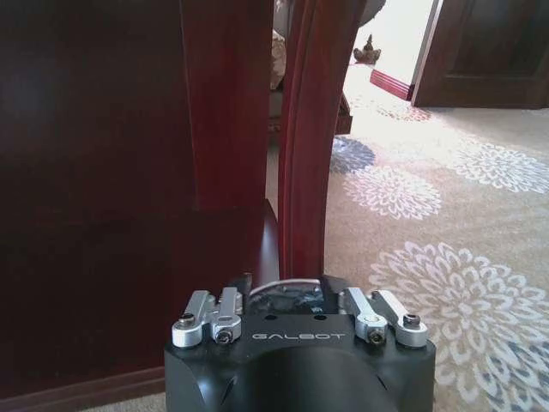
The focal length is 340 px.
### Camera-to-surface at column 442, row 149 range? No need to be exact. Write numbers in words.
One hundred forty-one centimetres

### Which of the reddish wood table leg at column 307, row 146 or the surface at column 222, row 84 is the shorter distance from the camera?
The reddish wood table leg at column 307, row 146

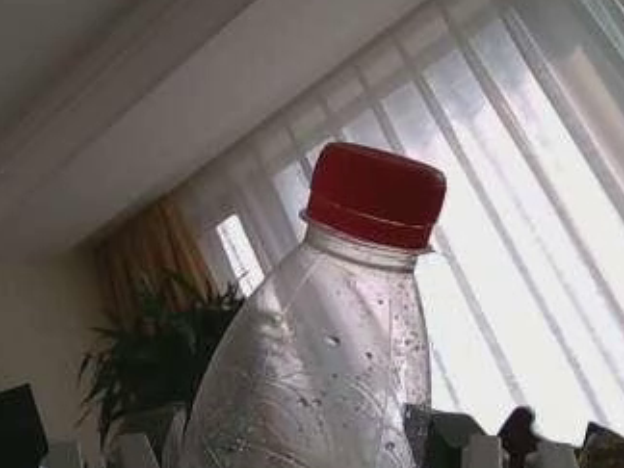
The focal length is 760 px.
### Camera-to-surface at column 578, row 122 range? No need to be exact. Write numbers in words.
Two hundred fifty-eight centimetres

